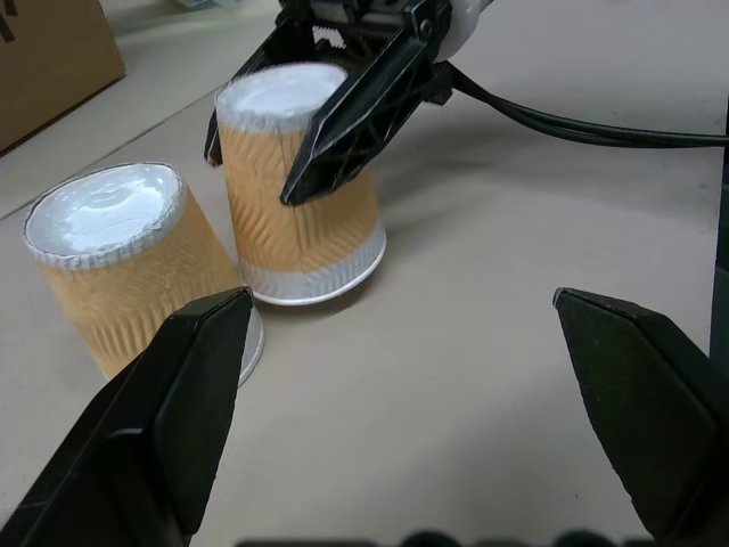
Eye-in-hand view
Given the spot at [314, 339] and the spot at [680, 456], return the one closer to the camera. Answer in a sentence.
The nearer to the camera, of the spot at [314, 339] and the spot at [680, 456], is the spot at [680, 456].

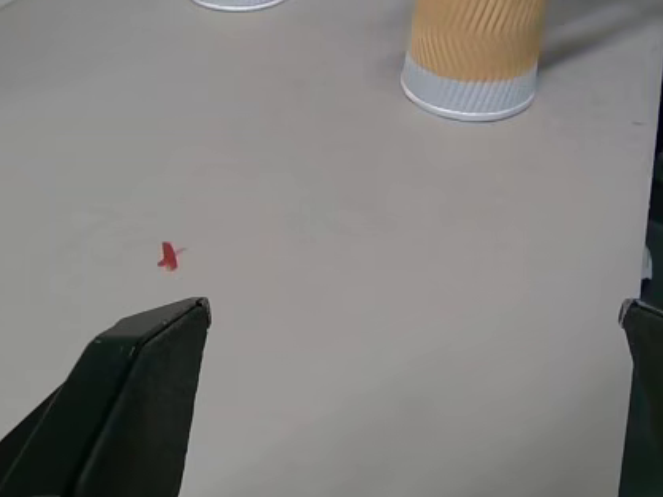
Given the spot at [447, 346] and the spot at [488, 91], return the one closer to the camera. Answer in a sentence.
The nearer to the camera, of the spot at [447, 346] and the spot at [488, 91], is the spot at [447, 346].

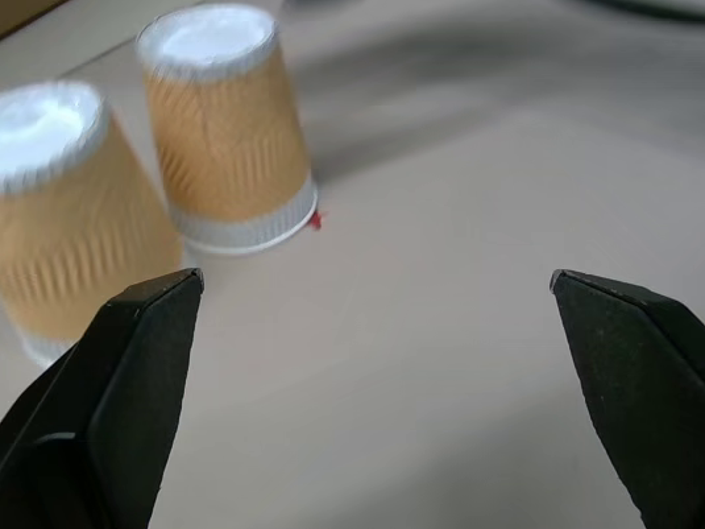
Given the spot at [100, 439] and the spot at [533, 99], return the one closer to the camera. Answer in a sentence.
The nearer to the camera, of the spot at [100, 439] and the spot at [533, 99], is the spot at [100, 439].

